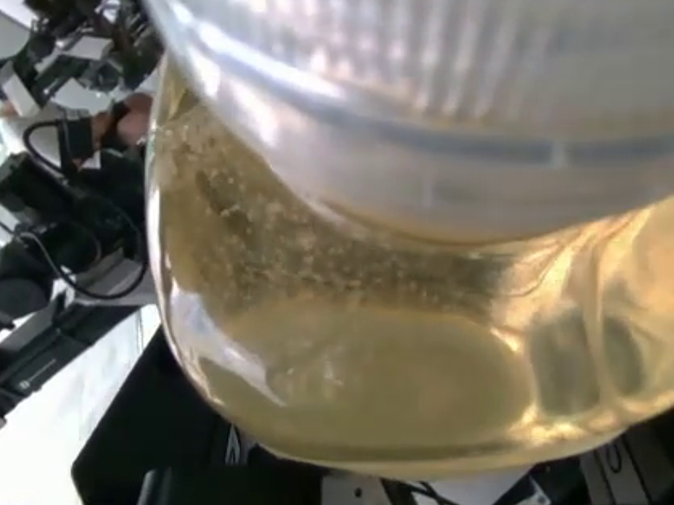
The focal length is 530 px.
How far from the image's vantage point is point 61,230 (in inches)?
21.52

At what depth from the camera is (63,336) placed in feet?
1.948

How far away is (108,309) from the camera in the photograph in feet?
1.948

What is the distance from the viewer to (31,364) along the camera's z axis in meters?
0.590

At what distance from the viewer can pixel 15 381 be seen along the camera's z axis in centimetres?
59.3

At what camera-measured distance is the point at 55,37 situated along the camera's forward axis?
151.7 cm

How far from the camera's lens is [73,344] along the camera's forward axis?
23.43 inches

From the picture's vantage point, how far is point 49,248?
0.545 meters
